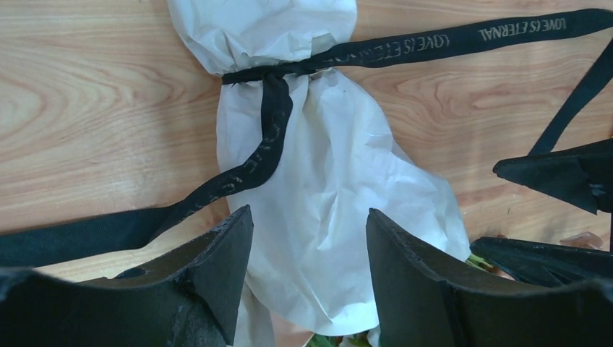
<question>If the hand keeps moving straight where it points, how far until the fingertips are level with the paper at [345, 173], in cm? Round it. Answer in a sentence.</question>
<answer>The axial distance from the jaws to the paper at [345, 173] is 4 centimeters.</answer>
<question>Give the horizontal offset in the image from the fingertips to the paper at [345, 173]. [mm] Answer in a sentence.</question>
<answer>The lateral offset of the paper at [345, 173] from the gripper fingertips is 22 millimeters to the right.</answer>
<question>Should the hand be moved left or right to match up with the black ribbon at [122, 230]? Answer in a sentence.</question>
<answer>In the photo, the black ribbon at [122, 230] is found to the left of the gripper.</answer>
